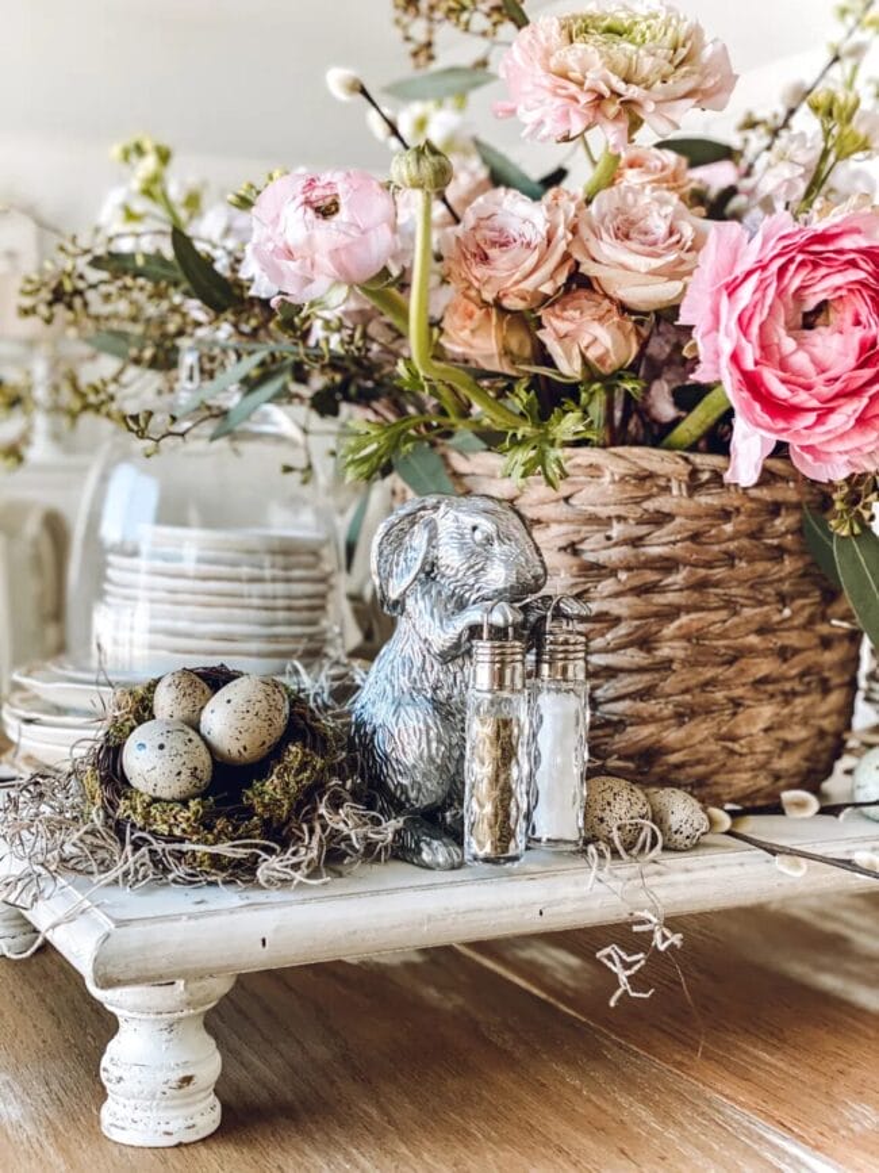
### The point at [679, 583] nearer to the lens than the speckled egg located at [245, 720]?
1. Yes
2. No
2

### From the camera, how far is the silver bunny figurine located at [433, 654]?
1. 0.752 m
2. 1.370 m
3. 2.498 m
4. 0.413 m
1

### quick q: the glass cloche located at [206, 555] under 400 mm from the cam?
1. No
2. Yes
1

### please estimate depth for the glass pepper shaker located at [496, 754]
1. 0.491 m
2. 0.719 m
2

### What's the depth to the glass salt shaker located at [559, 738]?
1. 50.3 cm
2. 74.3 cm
2

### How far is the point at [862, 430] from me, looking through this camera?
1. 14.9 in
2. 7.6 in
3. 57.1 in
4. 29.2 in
4

